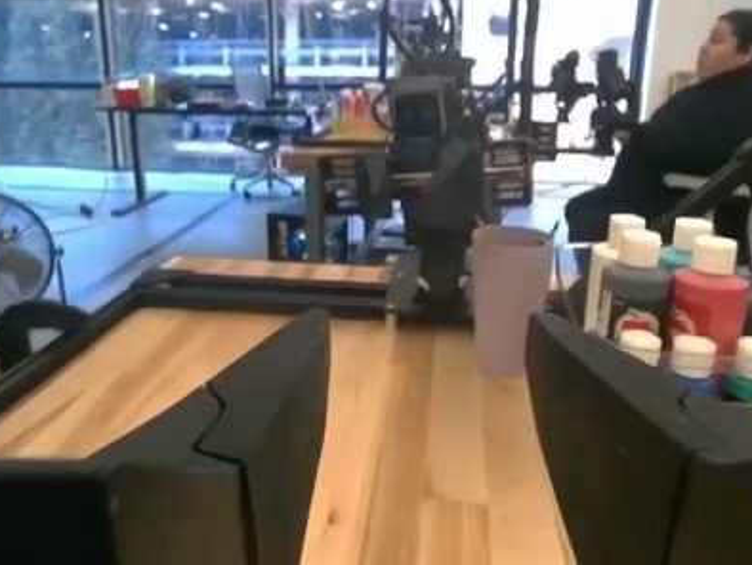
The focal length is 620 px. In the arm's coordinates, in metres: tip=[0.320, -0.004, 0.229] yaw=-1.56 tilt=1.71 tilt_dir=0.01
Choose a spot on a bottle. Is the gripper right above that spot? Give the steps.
Bottle: at (710, 296)
Spot straight below the gripper: below the picture
Gap right in the picture ~ 0.223 m
Gap up in the picture ~ 0.306 m
Picture right, in the arm's axes = (cos(yaw), sin(yaw)) = (cos(-1.56), sin(-1.56)) = (0.011, -1.000)
Picture up, in the arm's axes = (-sin(yaw), cos(yaw)) = (1.000, 0.011)
Move = gap right * picture right + gap up * picture up = 0.223 * (0.011, -1.000) + 0.306 * (1.000, 0.011) = (0.308, -0.220) m
Target = tip + move = (0.320, -0.004) + (0.308, -0.220) = (0.628, -0.224) m
Length of the move = sqrt(0.308**2 + (-0.220)**2) = 0.379 m
Lined up (within 0.02 m)? 0.379 >= 0.02, so no
